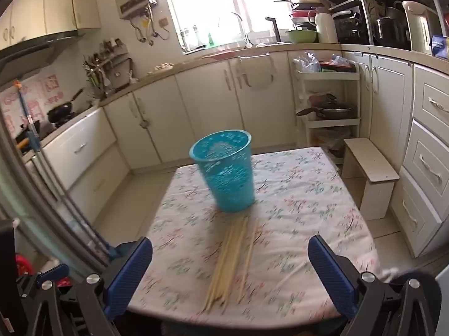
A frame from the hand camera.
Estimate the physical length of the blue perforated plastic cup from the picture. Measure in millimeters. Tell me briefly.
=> Maybe 191 millimetres.
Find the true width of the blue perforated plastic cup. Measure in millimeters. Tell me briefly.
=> About 106 millimetres.
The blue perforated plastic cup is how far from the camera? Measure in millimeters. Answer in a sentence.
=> The camera is 360 millimetres from the blue perforated plastic cup.
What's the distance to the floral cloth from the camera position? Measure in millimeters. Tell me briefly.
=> Roughly 430 millimetres.
